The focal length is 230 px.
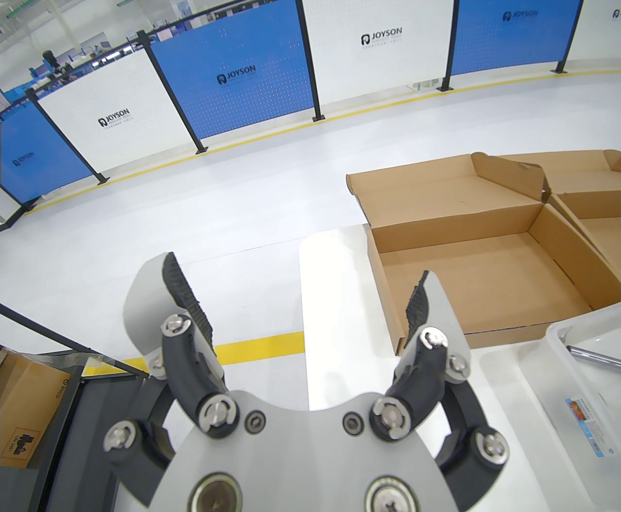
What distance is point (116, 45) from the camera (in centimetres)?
212.3

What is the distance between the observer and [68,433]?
2.335 ft

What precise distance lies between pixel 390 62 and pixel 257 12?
4.496ft

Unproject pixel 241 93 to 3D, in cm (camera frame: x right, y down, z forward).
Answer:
(-67.9, -187.7, 251.7)

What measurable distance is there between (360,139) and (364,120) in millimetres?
449

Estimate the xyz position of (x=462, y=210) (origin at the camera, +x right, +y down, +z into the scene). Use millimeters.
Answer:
(293, -94, 416)

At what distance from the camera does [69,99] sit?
2220 millimetres

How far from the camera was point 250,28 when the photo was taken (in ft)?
6.86

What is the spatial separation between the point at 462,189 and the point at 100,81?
3.44 meters

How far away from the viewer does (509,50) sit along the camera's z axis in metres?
2.12

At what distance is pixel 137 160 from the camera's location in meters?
2.88

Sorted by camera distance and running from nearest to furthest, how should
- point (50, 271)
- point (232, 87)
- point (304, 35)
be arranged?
1. point (50, 271)
2. point (304, 35)
3. point (232, 87)

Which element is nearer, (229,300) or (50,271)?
(229,300)

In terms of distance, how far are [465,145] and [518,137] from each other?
40.6 centimetres

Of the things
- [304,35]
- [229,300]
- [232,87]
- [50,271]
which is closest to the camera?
[229,300]

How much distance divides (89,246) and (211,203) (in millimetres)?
1125

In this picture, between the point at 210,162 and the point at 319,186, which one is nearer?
the point at 319,186

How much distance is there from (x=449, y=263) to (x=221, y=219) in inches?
66.73

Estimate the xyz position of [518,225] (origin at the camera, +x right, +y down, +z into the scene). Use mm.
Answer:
(412, -70, 422)

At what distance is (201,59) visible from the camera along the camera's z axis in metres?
2.26

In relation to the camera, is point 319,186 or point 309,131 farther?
point 309,131

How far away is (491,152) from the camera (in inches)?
63.55

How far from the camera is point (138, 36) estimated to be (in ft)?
6.73
